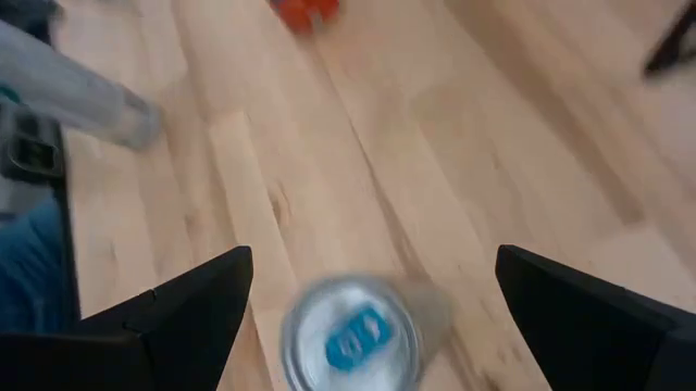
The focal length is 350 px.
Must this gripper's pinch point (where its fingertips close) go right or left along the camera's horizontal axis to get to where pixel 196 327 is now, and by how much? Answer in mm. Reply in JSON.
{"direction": "left", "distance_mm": 42}

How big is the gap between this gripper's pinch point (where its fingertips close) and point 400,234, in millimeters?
155

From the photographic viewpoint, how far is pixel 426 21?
0.961ft

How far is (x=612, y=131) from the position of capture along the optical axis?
22.8 centimetres

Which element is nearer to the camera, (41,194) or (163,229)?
(163,229)

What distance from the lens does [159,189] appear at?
356 mm

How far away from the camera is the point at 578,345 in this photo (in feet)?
0.249

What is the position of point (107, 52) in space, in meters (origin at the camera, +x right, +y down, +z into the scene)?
(-0.300, -0.183, 0.441)

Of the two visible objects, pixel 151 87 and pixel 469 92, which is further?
pixel 151 87

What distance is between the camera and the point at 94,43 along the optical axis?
455 mm

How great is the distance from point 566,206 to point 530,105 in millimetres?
75

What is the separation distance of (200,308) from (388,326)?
0.223 ft

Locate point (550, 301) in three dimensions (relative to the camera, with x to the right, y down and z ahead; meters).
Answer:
(0.049, 0.025, 0.084)

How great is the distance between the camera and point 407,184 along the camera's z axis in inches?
10.54

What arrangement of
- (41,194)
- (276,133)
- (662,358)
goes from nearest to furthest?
(662,358) < (276,133) < (41,194)

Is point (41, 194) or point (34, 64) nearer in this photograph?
point (34, 64)

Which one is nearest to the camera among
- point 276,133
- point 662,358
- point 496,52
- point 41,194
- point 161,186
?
point 662,358

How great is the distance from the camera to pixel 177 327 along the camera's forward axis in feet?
0.221

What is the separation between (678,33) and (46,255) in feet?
1.900

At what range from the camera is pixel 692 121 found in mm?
214

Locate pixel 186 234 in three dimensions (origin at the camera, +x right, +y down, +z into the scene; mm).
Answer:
(-149, 34, 331)

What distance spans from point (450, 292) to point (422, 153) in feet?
0.339

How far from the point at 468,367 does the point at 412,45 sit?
247mm

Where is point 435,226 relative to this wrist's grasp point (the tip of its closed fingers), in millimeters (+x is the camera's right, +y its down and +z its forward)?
(54, 2, 144)

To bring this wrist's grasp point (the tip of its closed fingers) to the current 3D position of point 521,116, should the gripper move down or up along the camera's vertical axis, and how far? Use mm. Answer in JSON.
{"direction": "up", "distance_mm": 76}

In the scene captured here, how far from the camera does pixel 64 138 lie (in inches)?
17.00

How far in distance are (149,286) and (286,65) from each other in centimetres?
24.6
